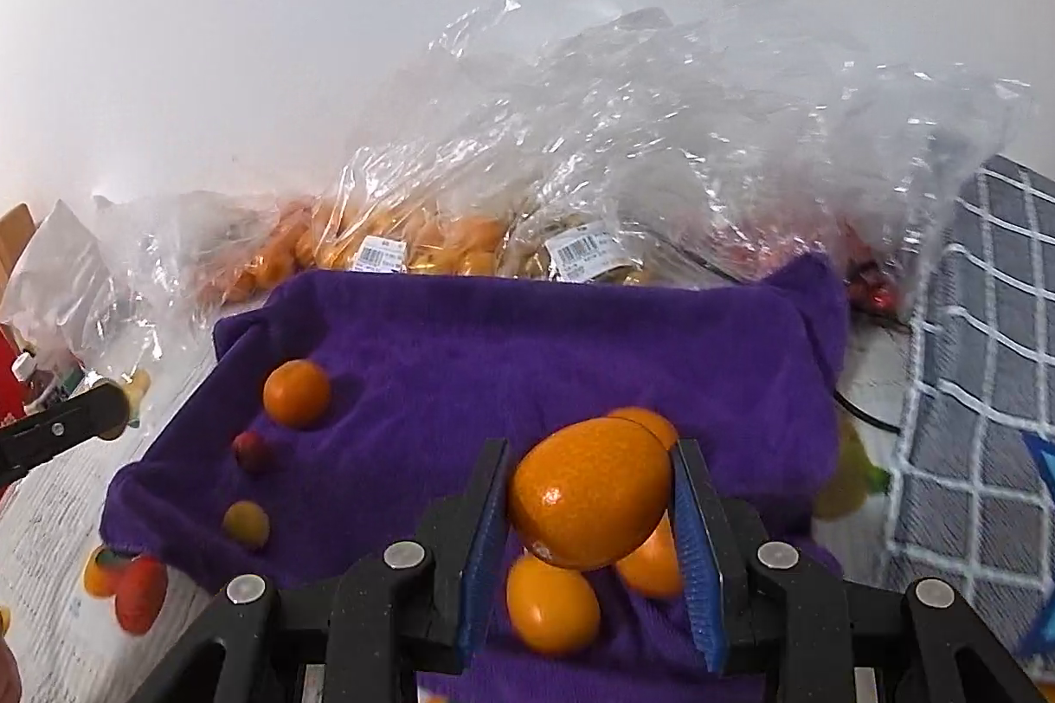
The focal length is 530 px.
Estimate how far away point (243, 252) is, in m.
0.377
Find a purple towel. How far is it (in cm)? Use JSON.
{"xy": [438, 364], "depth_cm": 30.7}
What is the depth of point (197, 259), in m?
0.349
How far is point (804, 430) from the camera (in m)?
0.208
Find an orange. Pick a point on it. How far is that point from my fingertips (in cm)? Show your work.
Where the fingertips would meet: pixel (595, 464), depth ~ 12.9 cm
Orange: pixel (587, 497), depth ~ 9.8 cm
Ahead = object depth - fingertip depth = 9.8 - 12.9 = -3.1 cm
Right of the fingertips ~ -0.2 cm
Down from the fingertips ~ -0.2 cm
Total distance = sqrt(ahead**2 + right**2 + down**2) = sqrt((-3.1)**2 + (-0.2)**2 + (-0.2)**2) = 3.1 cm
